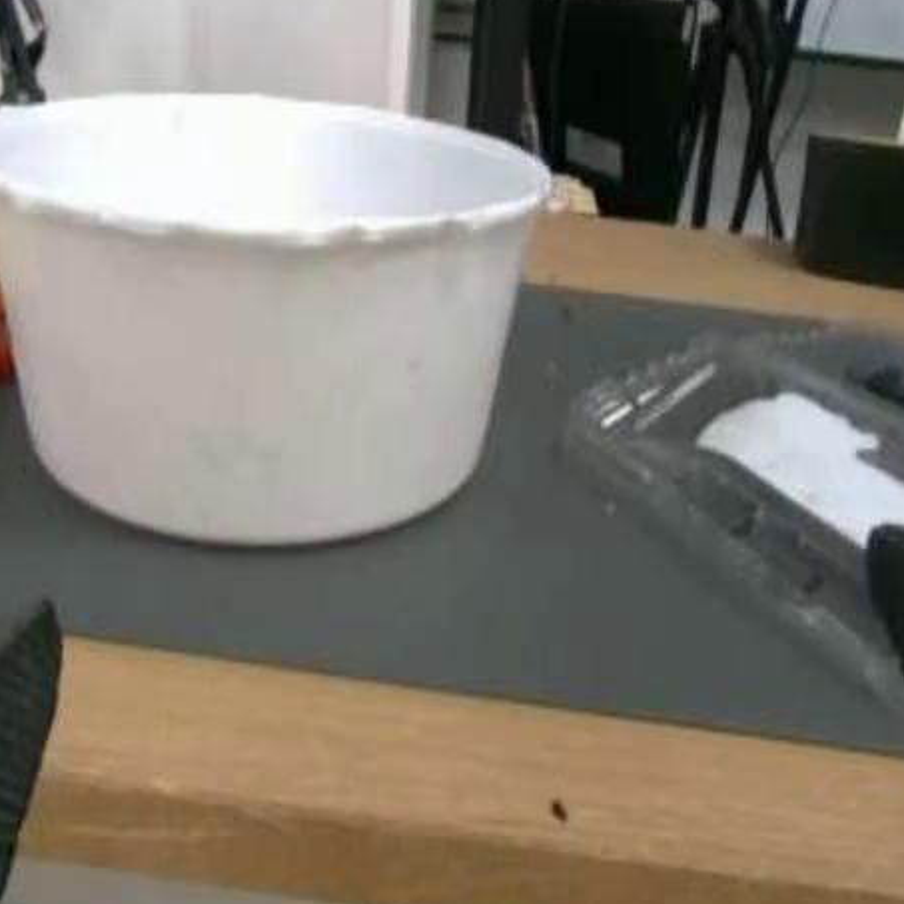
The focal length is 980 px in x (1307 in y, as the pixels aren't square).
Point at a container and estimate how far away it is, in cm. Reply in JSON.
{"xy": [260, 288], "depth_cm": 29.1}
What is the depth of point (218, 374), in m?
0.306
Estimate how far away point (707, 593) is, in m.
0.337
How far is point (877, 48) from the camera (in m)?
2.424
